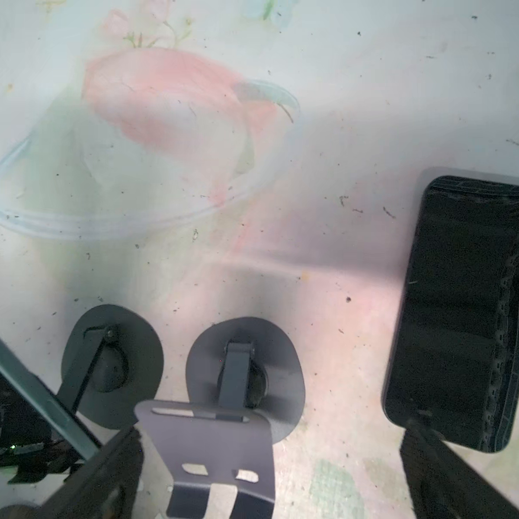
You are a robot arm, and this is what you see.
> If the black phone near (469, 309) had to be moved to sit on the centre marker, should it go right or left?
left
> If the gripper's shell got scuffed by the black phone near (469, 309), which side, right or left in the camera's view, would the scuff most likely be on?
right
